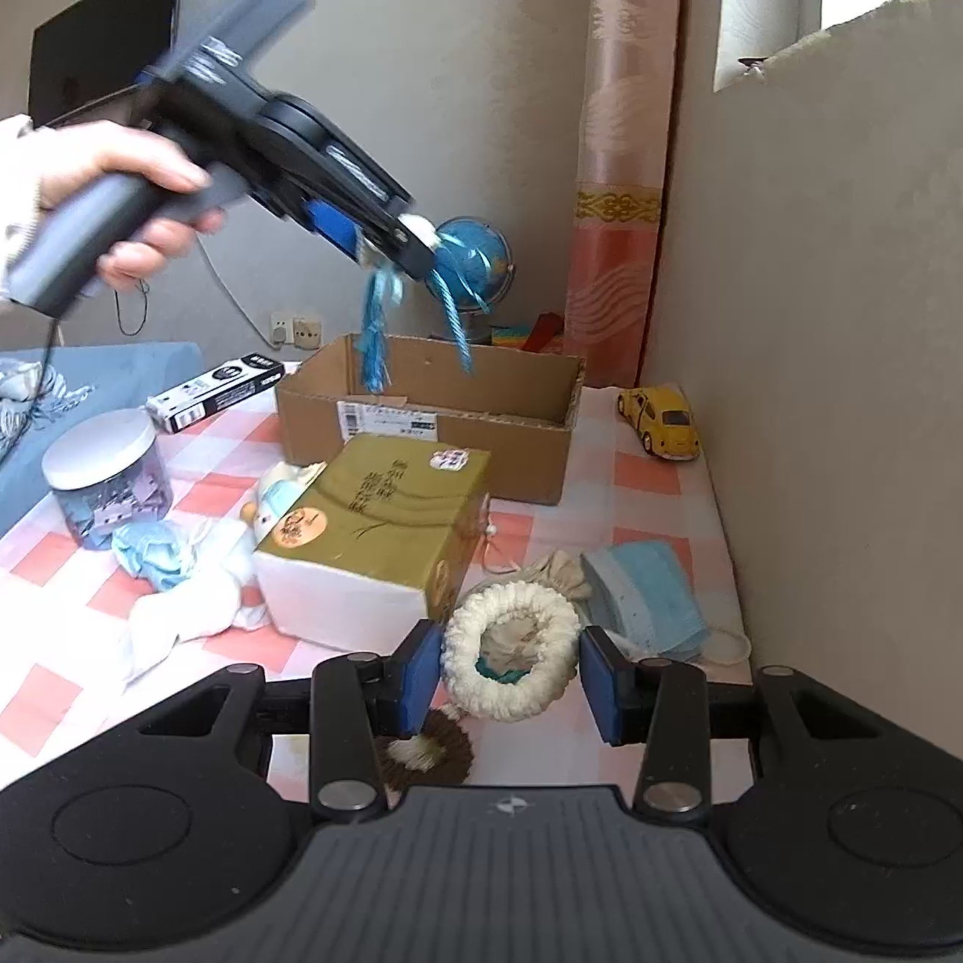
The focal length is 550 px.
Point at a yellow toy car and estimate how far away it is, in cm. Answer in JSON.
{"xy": [660, 415], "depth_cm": 46.8}
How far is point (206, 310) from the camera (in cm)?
141.0
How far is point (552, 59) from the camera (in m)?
0.960
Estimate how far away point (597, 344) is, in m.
0.949
